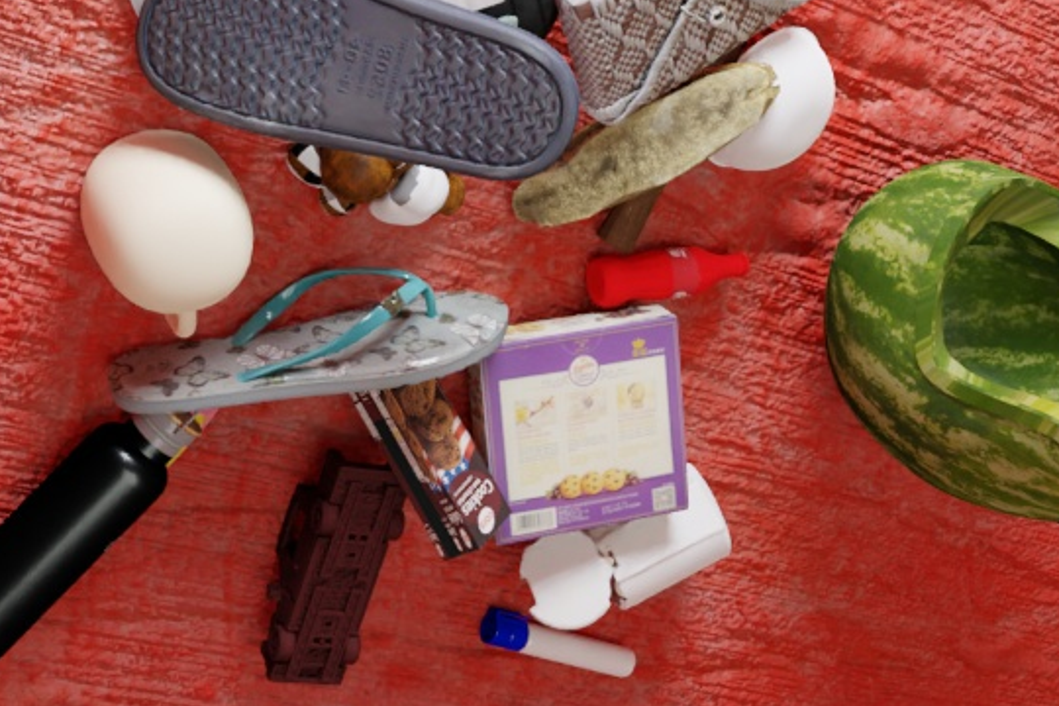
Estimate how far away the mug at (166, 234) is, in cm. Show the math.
Edges: (96, 154), (236, 286)
True size ≈ 11.7 cm
Size in pixels = sqrt((236 - 96)^2 + (286 - 154)^2) = 192 px
Focal length ≈ 1800 px
Depth = focal length * true size / size in pixels = 1800 * 11.7 / 192 = 109.7 cm
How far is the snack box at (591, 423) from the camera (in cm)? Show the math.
Edges: (471, 418), (682, 382)
True size ≈ 14.9 cm
Size in pixels = sqrt((682 - 471)^2 + (418 - 382)^2) = 214 px
Depth = focal length * true size / size in pixels = 1800 * 14.9 / 214 = 125.3 cm
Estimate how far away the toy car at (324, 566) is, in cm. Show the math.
Edges: (363, 463), (290, 681)
True size ≈ 15.9 cm
Size in pixels = sqrt((363 - 290)^2 + (681 - 463)^2) = 230 px
Depth = focal length * true size / size in pixels = 1800 * 15.9 / 230 = 124.4 cm
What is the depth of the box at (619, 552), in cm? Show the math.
Edges: (531, 610), (722, 512)
True size ≈ 15.7 cm
Size in pixels = sqrt((722 - 531)^2 + (610 - 512)^2) = 215 px
Depth = focal length * true size / size in pixels = 1800 * 15.7 / 215 = 131.4 cm
